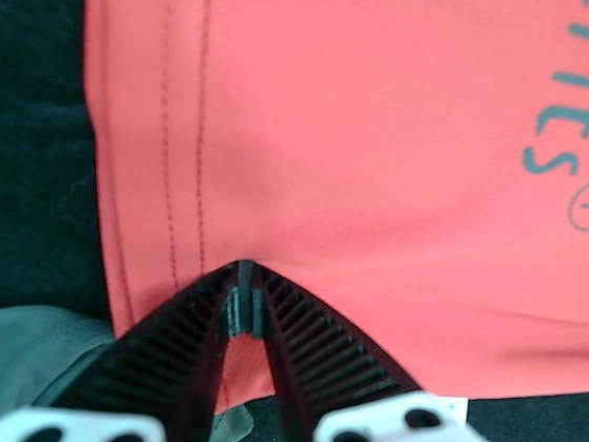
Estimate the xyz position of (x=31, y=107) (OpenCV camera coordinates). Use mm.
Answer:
(-63, -27, 114)

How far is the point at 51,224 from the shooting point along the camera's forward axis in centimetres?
12.5

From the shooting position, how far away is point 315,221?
0.125m

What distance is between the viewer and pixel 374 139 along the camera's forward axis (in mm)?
121

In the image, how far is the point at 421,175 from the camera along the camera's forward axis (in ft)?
0.419

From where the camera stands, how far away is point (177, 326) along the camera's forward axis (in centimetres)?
9.9

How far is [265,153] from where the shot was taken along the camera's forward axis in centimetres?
11.4

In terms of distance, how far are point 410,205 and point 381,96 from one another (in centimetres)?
3.1

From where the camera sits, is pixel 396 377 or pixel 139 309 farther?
pixel 139 309

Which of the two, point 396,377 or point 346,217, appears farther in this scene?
point 346,217

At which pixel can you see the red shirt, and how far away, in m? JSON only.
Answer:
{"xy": [387, 147], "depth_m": 0.122}

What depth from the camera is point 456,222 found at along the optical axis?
137 millimetres

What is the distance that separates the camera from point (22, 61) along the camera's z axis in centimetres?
11.0

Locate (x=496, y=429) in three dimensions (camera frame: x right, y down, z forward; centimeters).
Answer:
(8.5, 8.8, 20.5)

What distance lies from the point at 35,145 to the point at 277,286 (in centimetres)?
6.8

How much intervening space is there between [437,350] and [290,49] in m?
0.108

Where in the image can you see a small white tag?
(444, 409)

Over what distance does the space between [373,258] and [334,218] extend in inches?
0.76

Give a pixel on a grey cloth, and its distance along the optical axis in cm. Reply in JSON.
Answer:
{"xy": [19, 356], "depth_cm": 12.8}
